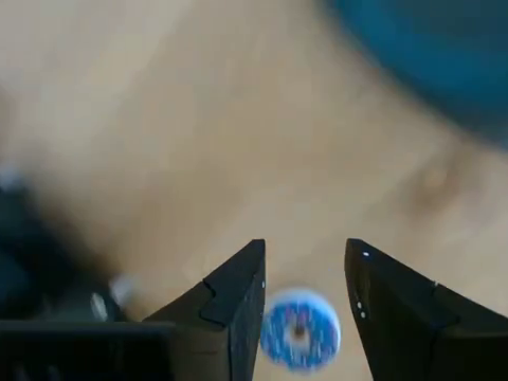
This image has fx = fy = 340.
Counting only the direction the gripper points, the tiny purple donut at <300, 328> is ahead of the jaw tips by 7.5 cm.
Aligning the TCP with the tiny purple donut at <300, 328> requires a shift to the right.
